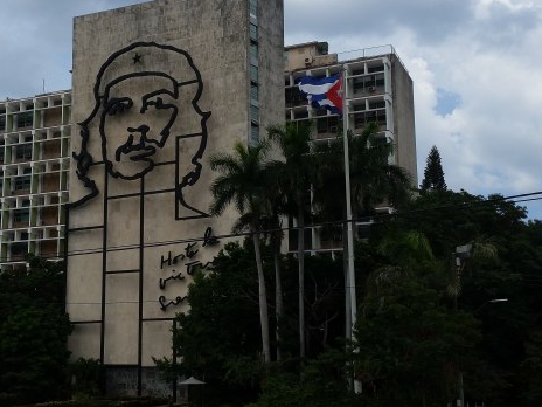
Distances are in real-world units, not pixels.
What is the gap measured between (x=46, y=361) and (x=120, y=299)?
823cm

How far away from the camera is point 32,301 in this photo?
70118 millimetres

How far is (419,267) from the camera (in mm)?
42207

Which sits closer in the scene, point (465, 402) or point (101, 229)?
point (465, 402)

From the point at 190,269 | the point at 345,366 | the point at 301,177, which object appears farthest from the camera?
the point at 190,269

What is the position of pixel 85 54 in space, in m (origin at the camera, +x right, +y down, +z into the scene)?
(-15.91, -12.84, 75.59)

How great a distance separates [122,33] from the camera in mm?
74390

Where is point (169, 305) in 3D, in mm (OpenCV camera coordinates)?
(-7657, 7748, 67534)

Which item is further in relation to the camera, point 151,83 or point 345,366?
point 151,83

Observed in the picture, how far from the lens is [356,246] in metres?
55.9

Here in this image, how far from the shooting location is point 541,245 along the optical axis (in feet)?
203

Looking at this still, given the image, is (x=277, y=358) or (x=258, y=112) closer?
(x=277, y=358)

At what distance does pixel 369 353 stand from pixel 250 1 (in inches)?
1592

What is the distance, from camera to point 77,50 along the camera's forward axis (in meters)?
75.9

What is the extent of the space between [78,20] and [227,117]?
59.3 feet

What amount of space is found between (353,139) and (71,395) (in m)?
32.2

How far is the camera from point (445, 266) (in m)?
46.4

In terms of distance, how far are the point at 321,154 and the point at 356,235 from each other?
914 cm

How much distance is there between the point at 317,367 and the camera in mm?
41640

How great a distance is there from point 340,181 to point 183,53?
27.6m

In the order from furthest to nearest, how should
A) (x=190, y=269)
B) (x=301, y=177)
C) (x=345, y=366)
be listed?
(x=190, y=269) > (x=301, y=177) > (x=345, y=366)

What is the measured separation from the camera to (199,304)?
55.9 m

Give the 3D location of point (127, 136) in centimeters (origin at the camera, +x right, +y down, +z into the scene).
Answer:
(-1167, -549, 7219)
